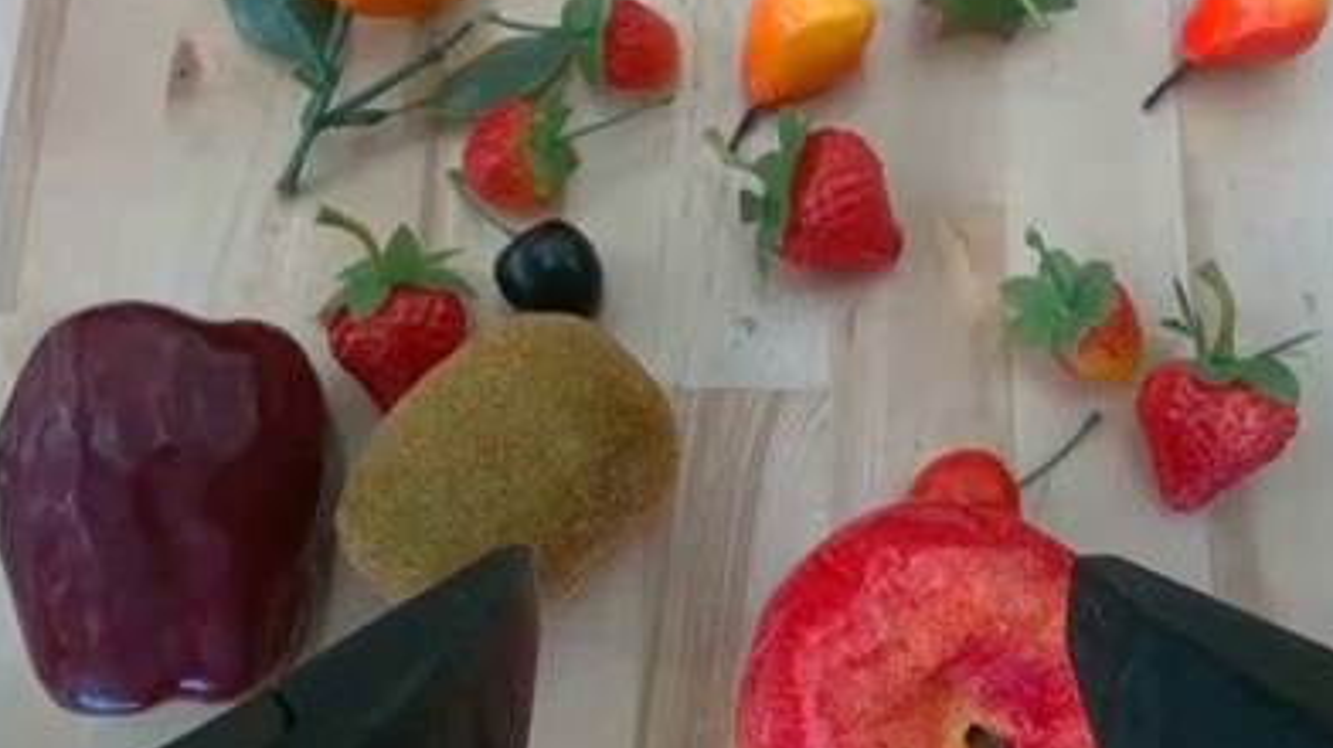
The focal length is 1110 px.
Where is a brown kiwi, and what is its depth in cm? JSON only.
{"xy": [511, 447], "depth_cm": 21.2}
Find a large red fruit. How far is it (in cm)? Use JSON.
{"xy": [933, 708], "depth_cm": 18.4}
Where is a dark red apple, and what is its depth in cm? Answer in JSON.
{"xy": [158, 501], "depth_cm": 20.8}
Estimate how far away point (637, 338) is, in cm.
26.8
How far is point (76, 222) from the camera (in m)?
0.28
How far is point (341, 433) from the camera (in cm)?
26.3
